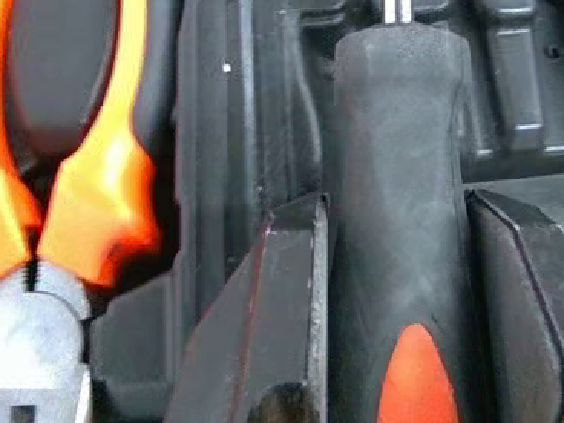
Q1. What depth would a depth sensor at the camera report for the point at x=210, y=367? Report lengths in cm. Roughly is fine. Digits only.
A1. 6

Q2. What depth would a depth sensor at the camera report for the point at x=360, y=391? Report lengths in cm. Roughly is fine. Digits only.
A2. 8

Q3. What depth would a depth sensor at the camera report for the point at x=141, y=264? Report lengths in cm. Roughly is fine. Digits only.
A3. 12

Q4. What depth would a depth sensor at the camera report for the point at x=233, y=14? Report lengths in cm. Roughly is fine. Digits only.
A4. 12

Q5. What depth would a depth sensor at the camera report for the point at x=258, y=170? Report lengths in cm. Roughly is fine. Digits only.
A5. 11

Q6. What depth would a depth sensor at the camera report for the point at x=423, y=296? Report lengths in cm. Roughly is fine. Digits only.
A6. 8

Q7. For the log: distance between the point at x=258, y=170 and the point at x=426, y=175? Report lengths in cm. Roughly is fine. Digits only.
A7. 4

